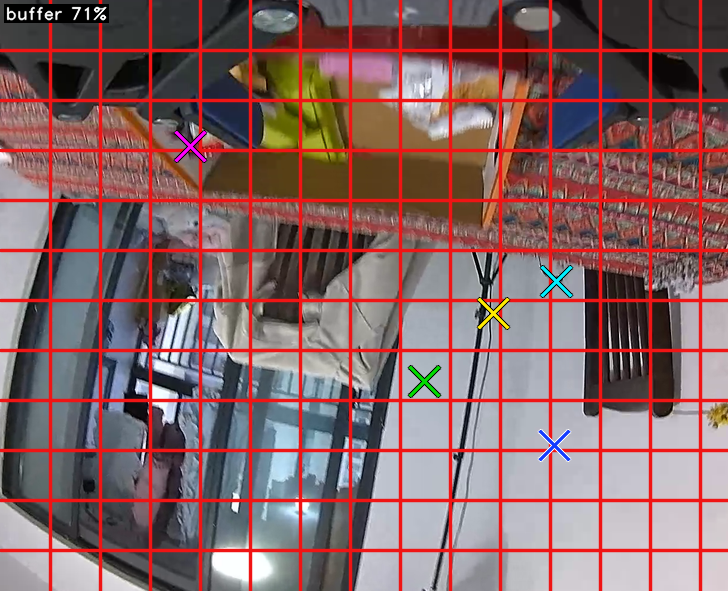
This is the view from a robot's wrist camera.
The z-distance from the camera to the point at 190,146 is 1.4 ft.
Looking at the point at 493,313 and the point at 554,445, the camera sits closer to the point at 554,445.
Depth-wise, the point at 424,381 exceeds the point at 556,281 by 0.9 ft.
